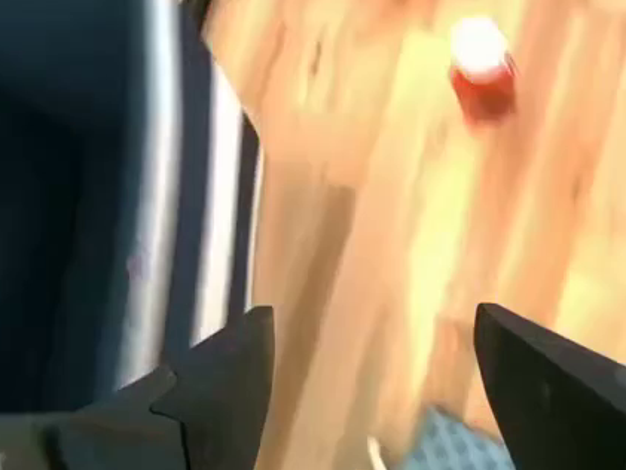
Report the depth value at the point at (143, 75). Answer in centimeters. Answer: 22.6
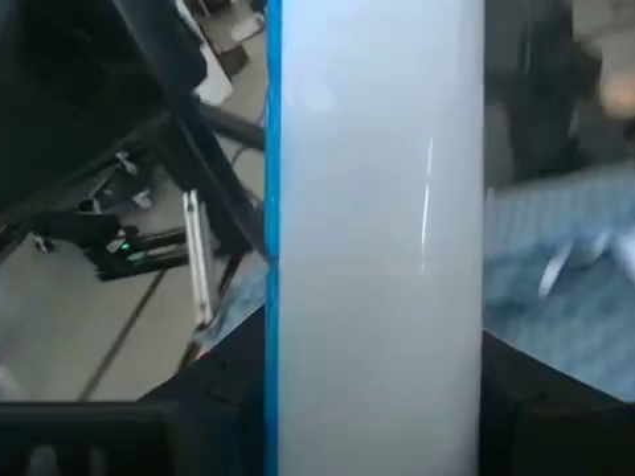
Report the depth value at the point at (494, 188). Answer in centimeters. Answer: 36.1
